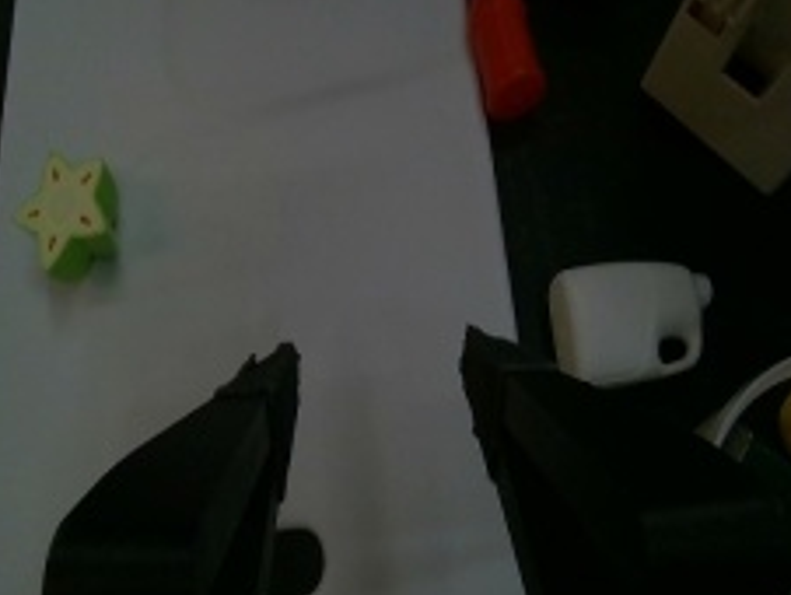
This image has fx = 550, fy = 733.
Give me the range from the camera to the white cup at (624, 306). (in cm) ~24.0 centimetres
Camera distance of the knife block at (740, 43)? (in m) ~0.246 metres
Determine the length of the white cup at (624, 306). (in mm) ~64 millimetres
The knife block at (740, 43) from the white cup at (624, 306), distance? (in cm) ~10.5 centimetres
